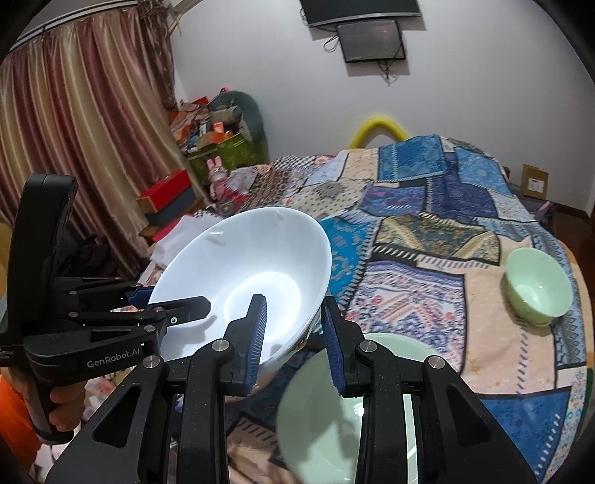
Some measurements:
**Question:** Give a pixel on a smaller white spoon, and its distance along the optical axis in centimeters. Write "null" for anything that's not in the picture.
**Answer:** null

